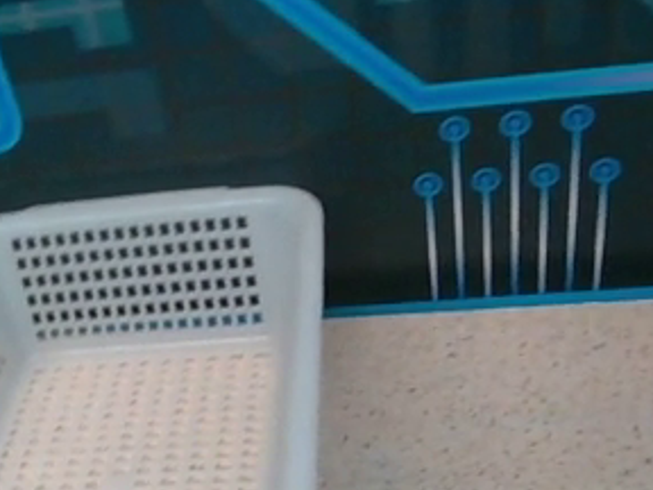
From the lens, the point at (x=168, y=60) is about 54.3 cm away.
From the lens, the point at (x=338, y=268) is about 62.9 cm away.
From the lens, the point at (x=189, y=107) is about 56.1 cm away.
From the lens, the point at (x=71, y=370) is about 60.1 cm away.
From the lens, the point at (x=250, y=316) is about 59.8 cm away.
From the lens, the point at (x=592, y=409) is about 52.8 cm away.
